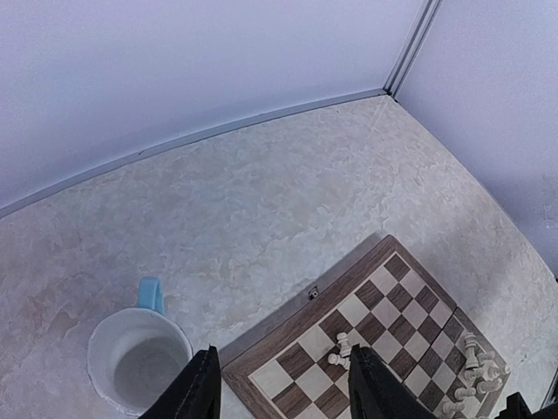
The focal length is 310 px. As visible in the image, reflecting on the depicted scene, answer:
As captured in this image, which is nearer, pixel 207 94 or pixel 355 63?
pixel 207 94

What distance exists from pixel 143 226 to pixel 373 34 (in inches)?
22.82

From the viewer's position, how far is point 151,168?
1.398 feet

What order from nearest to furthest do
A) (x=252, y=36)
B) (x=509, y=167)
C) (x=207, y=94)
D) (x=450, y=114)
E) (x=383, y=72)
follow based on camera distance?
(x=252, y=36) < (x=207, y=94) < (x=509, y=167) < (x=450, y=114) < (x=383, y=72)

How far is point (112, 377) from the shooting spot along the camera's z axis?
0.673ft

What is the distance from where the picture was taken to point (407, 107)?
753 millimetres

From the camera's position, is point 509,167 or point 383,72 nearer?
point 509,167

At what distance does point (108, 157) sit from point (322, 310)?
1.278ft

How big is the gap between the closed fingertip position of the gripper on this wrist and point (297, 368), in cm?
22.3

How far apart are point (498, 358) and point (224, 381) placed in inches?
14.61

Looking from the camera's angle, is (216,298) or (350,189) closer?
(216,298)

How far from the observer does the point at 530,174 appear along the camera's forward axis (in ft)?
1.753

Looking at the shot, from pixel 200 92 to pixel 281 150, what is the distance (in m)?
0.163

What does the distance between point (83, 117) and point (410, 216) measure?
0.520 m

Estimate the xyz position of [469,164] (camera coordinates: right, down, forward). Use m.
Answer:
(0.473, -0.113, 0.665)

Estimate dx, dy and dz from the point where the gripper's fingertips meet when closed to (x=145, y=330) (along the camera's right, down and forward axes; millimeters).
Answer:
(-117, 52, 138)

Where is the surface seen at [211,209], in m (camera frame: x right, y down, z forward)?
(-0.092, -0.001, 0.407)

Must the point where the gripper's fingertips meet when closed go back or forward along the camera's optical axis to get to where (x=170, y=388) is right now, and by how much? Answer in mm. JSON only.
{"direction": "back", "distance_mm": 25}

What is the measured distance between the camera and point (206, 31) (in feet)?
1.223

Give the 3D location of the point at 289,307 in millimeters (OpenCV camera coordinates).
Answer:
(11, 114, 350)

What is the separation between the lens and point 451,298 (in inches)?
14.52

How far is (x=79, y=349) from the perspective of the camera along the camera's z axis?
0.265m

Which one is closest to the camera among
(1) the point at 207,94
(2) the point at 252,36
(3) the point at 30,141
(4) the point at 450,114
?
(3) the point at 30,141

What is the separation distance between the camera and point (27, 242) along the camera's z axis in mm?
315

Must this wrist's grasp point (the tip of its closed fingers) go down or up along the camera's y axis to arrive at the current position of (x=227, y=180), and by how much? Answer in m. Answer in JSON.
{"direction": "up", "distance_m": 0.094}

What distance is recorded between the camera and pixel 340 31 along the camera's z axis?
513 millimetres

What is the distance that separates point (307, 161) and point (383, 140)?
0.632 ft
